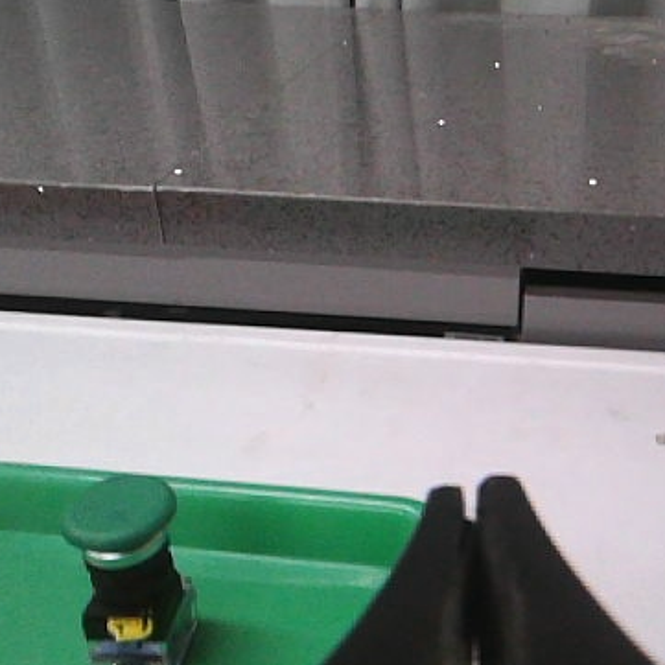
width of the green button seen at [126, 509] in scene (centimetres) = 3.6
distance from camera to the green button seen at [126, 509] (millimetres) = 322
